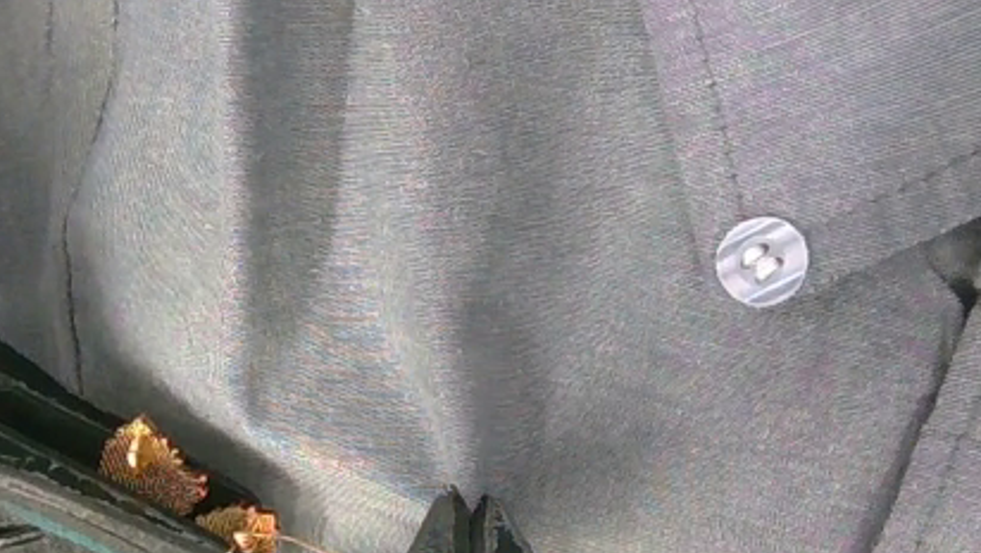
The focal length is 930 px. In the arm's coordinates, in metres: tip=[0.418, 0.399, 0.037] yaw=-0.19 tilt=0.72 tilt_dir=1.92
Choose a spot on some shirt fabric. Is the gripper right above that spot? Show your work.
Shirt fabric: at (339, 134)
Spot straight below the gripper: (502, 491)
Error right in the image: about -0.030 m
Error up in the image: about 0.059 m
Image right, in the arm's axes = (cos(yaw), sin(yaw)) = (cos(-0.19), sin(-0.19)) = (0.982, -0.189)
Image up, in the arm's axes = (-sin(yaw), cos(yaw)) = (0.189, 0.982)
Move = error right * image right + error up * image up = -0.030 * (0.982, -0.189) + 0.059 * (0.189, 0.982) = (-0.018, 0.064) m
Target = tip + move = (0.418, 0.399) + (-0.018, 0.064) = (0.400, 0.463) m
Length of the move = sqrt((-0.018)^2 + 0.064^2) = 0.066 m
Lined up (within 0.02 m)? 0.066 >= 0.02, so no
